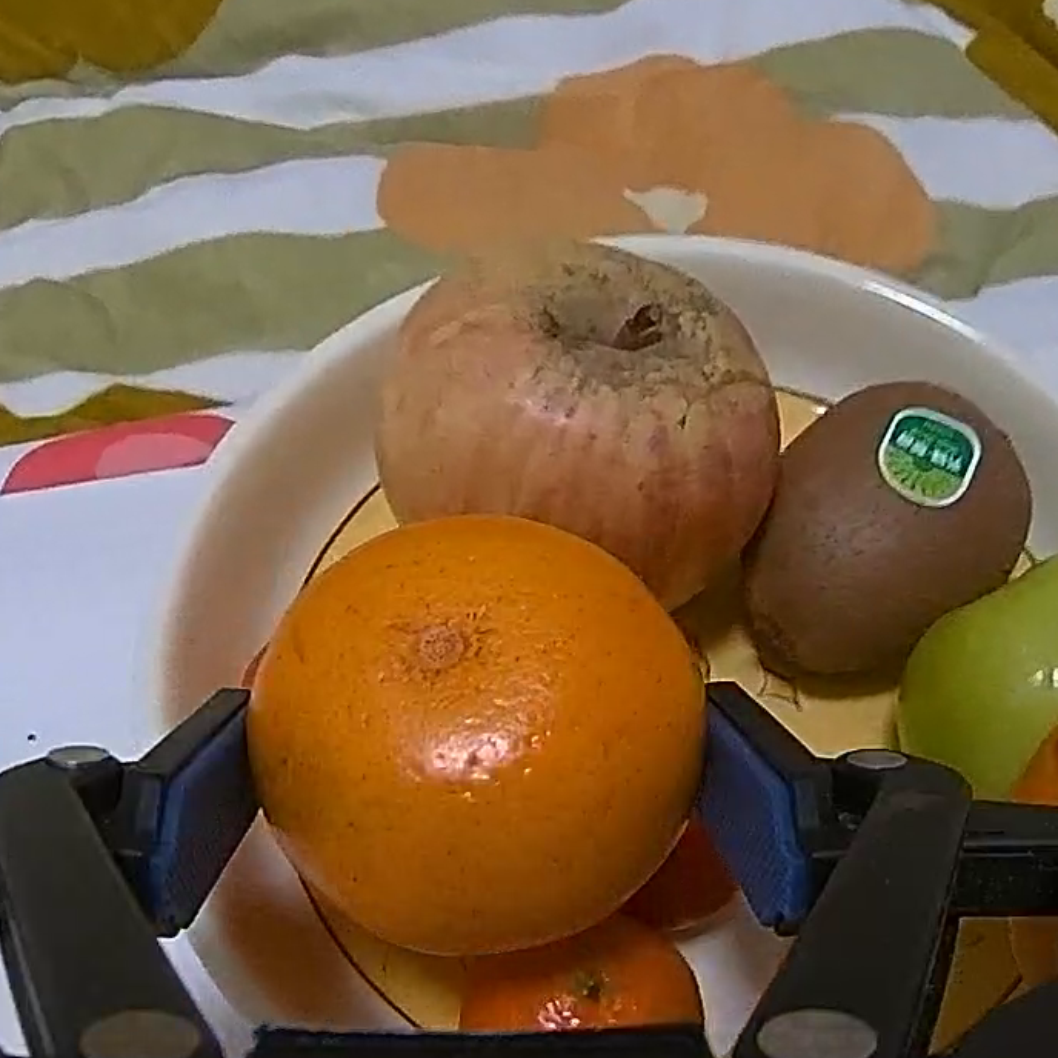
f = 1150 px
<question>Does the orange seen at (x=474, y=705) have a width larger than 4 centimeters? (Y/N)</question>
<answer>Y</answer>
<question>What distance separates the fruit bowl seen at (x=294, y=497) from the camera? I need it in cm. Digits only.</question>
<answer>22.3</answer>
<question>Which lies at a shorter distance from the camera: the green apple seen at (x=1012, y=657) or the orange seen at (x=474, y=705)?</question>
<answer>orange</answer>
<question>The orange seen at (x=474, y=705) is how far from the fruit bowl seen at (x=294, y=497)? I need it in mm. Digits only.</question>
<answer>105</answer>
